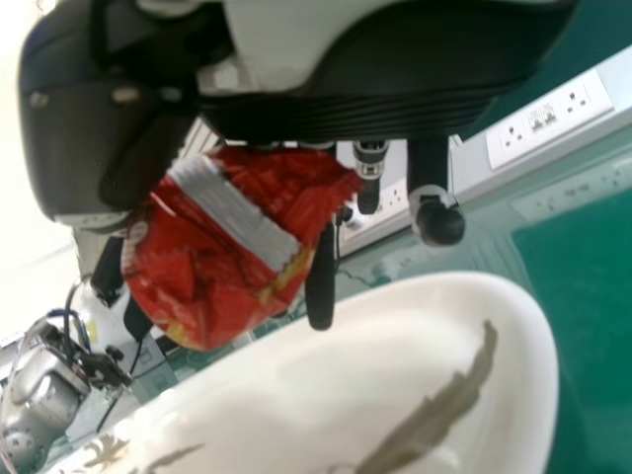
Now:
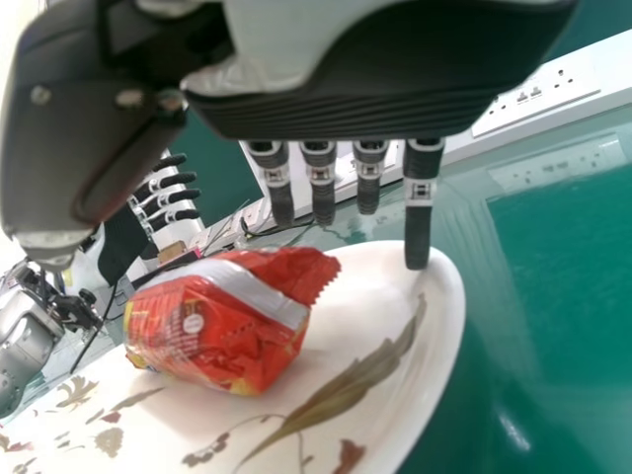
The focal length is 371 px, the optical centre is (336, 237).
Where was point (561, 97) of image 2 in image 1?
[575, 120]
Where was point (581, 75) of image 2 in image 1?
[592, 96]
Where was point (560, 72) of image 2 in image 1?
[571, 95]
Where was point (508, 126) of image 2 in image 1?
[526, 156]
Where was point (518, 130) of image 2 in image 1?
[537, 158]
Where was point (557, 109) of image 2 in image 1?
[573, 132]
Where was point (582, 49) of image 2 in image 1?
[590, 70]
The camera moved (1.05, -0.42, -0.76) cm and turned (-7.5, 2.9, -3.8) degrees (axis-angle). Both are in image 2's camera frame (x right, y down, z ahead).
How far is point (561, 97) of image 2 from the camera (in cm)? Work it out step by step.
In image 1: (575, 120)
Lens distortion: too large to triangulate
Depth by eye ~ 45.0 cm
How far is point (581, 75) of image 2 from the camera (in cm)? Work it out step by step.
In image 1: (592, 96)
Lens distortion: too large to triangulate
Depth by eye ~ 43.3 cm
